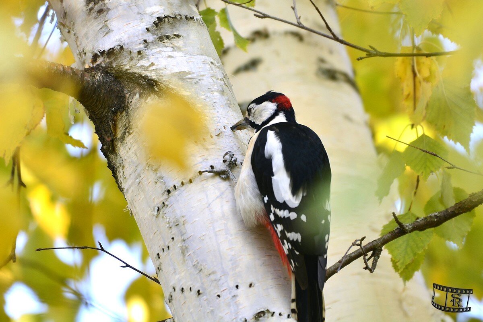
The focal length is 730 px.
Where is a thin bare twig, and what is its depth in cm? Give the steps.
Location: (108, 253)
Endpoints: (37, 248), (159, 281)
Apparent size = sqrt((159 - 37)^2 + (281 - 248)^2) = 126 px
Physical size ≈ 11.0 cm
Depth = focal length * physical size / apparent size = 730 * 11.0 / 126 = 63.7 cm
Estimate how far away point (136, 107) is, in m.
0.603
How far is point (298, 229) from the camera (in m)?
0.610
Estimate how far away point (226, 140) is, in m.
0.617
